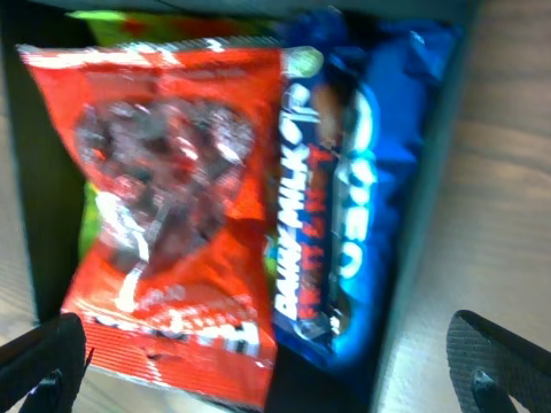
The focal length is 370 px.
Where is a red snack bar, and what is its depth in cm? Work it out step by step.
Location: (163, 109)
Endpoints: (150, 46), (162, 385)
Apparent size = sqrt((162 - 150)^2 + (385 - 46)^2) = 339 px
True size: about 15.2 cm
Distance = focal length * true size / apparent size = 370 * 15.2 / 339 = 16.6 cm
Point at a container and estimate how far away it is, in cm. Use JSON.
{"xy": [36, 24], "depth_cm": 18.0}
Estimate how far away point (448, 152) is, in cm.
18.1
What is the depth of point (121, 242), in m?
0.17
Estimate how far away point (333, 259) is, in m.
0.16
